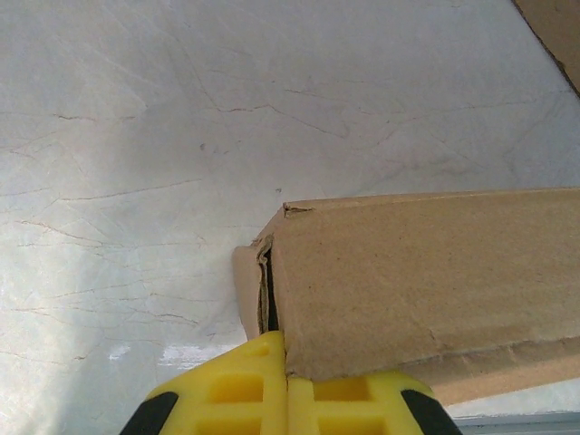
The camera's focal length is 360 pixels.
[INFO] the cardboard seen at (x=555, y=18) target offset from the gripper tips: Right 22.5 cm, up 9.3 cm and forward 26.9 cm.
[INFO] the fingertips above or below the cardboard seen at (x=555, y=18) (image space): Below.
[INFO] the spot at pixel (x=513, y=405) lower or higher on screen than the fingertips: Lower.
